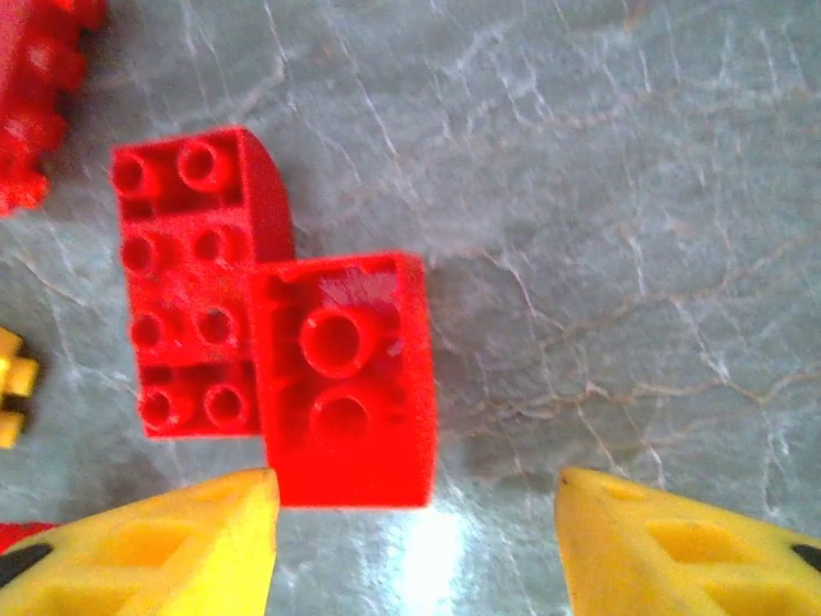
Q1. Would shifting the longer red eight-stud brick at column 194, row 284 a little to the right in the picture bring it closer to the small red two-stud brick at column 344, row 377 there?
A1. Yes.

Q2. Would a hand coming straight in from the right edge of the frame pass the small red two-stud brick at column 344, row 377's horizontal position before reaching the longer red eight-stud brick at column 194, row 284's?
A2. Yes.

